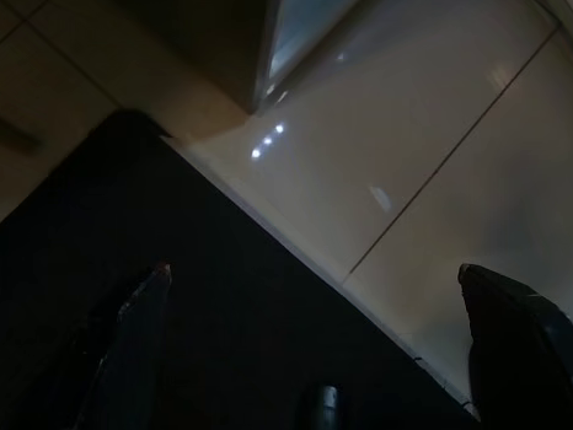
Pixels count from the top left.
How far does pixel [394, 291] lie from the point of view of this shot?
around 67 cm
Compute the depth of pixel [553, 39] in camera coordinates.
around 77 cm
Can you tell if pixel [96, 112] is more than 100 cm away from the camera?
no
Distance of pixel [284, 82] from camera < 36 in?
yes
